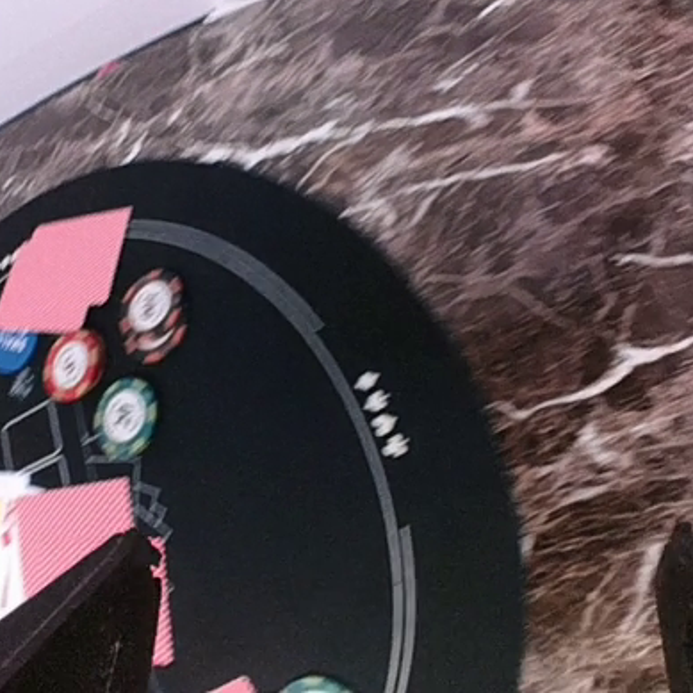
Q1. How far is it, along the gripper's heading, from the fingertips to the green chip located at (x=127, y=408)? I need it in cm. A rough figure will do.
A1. 16

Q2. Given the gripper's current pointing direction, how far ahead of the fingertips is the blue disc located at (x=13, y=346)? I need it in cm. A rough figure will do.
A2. 21

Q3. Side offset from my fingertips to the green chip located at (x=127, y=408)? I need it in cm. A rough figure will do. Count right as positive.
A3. -14

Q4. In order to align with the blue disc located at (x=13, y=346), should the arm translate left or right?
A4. left

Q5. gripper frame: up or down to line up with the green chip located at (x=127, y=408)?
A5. down

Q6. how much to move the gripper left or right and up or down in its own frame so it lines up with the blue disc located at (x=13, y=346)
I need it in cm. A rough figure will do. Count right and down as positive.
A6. [-25, 10]

